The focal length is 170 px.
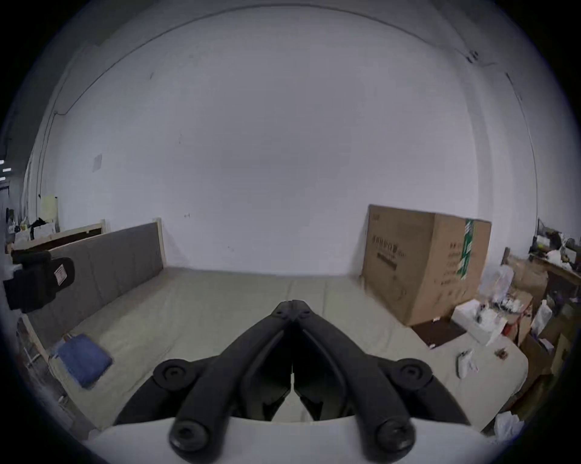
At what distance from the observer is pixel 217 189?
104.7cm

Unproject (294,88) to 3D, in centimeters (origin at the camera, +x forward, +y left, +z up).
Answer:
(90.9, -2.8, 98.9)

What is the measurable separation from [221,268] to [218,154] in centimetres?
78.5

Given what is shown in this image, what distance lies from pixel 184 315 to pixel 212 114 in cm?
124.0

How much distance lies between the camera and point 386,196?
106.3 cm

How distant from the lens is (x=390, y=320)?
627 millimetres

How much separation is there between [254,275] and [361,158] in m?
1.057

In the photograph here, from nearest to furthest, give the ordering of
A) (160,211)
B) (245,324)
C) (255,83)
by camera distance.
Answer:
1. (245,324)
2. (255,83)
3. (160,211)

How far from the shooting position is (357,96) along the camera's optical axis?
91.3 centimetres

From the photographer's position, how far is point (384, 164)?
1.018m

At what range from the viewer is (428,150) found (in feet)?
3.211

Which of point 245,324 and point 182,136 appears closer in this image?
point 245,324

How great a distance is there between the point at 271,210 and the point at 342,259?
1.922 feet

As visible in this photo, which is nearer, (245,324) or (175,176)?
(245,324)

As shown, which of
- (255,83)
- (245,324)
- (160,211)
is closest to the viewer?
(245,324)

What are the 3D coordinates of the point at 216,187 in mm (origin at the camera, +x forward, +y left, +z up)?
(1045, 488, 295)

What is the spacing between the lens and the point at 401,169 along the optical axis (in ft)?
3.348

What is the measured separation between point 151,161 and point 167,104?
1.641 feet

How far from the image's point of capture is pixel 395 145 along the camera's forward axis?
98.5 cm

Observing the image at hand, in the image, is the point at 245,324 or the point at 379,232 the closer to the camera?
the point at 245,324

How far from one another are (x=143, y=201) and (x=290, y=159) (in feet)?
3.973

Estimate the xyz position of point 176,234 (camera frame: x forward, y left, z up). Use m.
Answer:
(1.100, 0.847, -0.018)

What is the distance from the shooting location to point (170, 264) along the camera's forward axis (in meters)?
1.142
